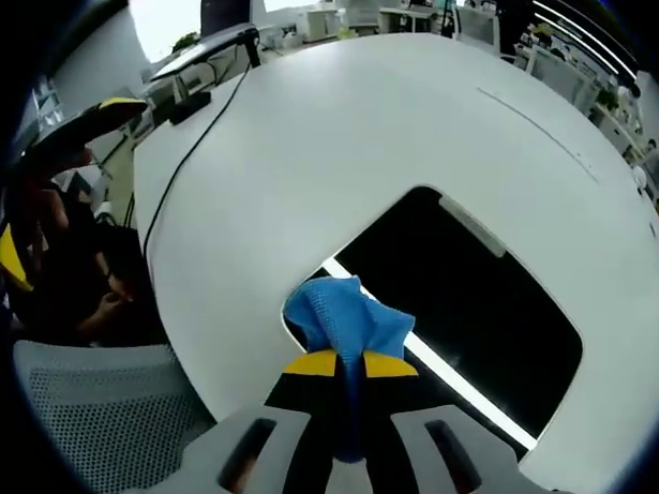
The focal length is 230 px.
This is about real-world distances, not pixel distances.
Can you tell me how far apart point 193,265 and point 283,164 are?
5.05 inches

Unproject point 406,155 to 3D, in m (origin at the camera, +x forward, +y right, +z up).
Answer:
(0.201, 0.075, 0.090)

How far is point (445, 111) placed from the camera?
0.238m

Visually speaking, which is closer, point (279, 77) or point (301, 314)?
point (301, 314)

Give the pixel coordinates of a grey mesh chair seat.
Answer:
(101, 417)

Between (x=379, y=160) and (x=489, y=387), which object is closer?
(x=489, y=387)

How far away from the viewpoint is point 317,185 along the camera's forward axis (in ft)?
0.634

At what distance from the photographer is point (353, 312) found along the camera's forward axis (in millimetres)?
108

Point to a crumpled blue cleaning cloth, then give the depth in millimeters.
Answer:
(341, 316), 105 millimeters

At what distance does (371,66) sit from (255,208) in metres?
0.374

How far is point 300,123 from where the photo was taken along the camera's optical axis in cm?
24.5

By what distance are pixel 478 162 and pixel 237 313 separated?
0.268m

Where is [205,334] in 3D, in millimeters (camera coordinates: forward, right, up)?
(144, -95, -66)

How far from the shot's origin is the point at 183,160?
0.246 meters

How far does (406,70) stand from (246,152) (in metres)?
0.346

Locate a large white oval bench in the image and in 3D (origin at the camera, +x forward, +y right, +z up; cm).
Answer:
(337, 128), at (23.2, 0.7, 13.5)

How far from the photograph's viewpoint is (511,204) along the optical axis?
0.540 feet

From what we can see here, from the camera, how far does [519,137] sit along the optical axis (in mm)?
212

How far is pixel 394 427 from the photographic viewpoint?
4.9 cm

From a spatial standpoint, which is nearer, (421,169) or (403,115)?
(421,169)
